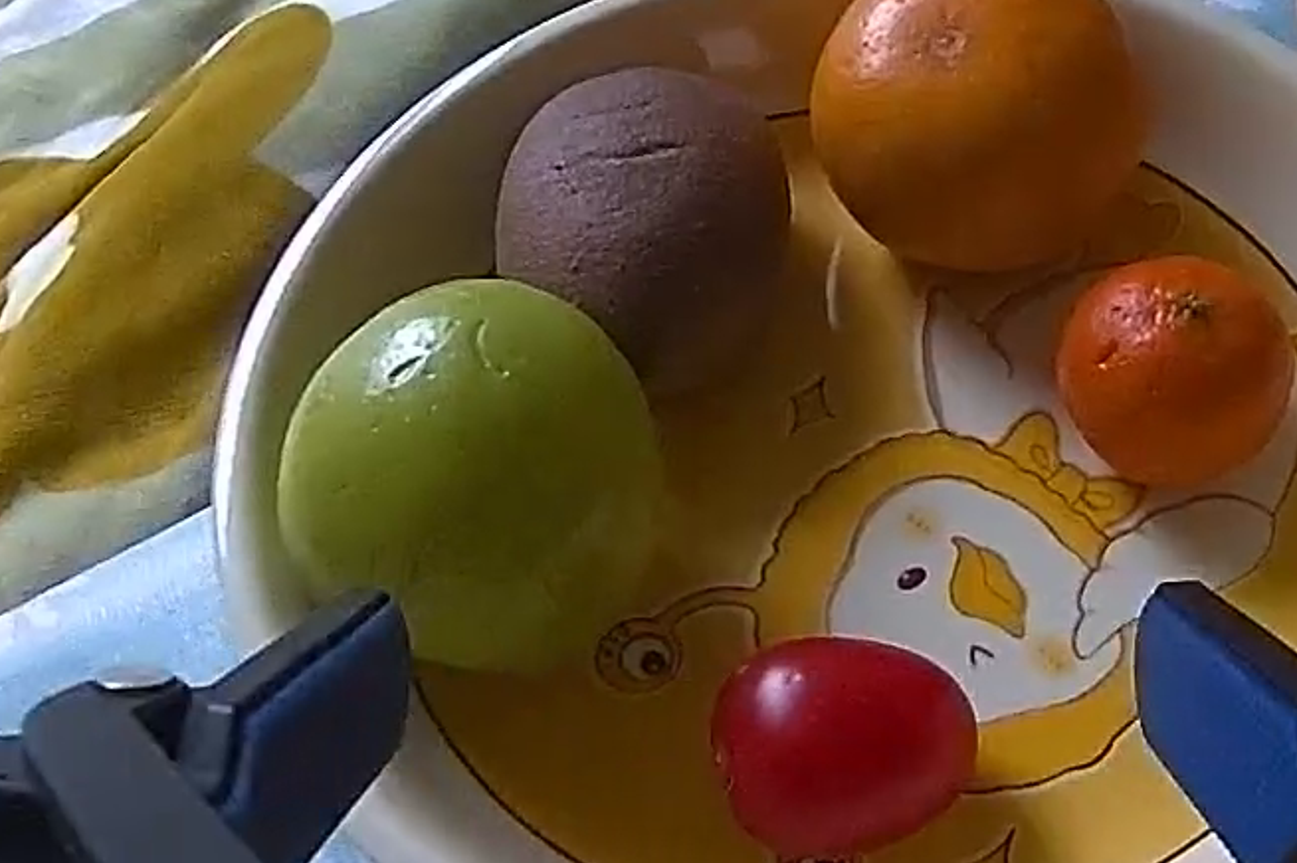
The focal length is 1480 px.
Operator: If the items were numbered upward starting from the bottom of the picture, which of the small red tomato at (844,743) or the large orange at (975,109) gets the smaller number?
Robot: the small red tomato
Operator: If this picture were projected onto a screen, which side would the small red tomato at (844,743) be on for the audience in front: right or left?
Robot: right
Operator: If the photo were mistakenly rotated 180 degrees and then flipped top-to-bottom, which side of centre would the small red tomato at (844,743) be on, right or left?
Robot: left
